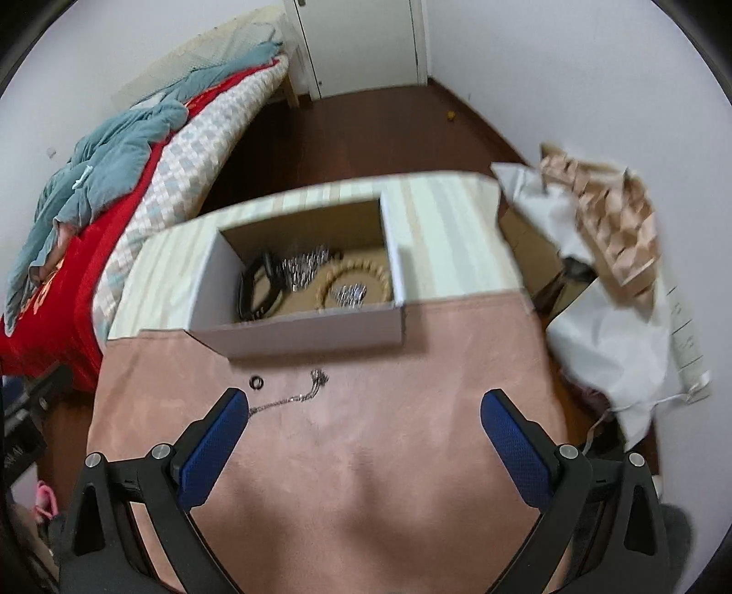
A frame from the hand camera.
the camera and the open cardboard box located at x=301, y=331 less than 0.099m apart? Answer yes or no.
no
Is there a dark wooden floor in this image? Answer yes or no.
yes
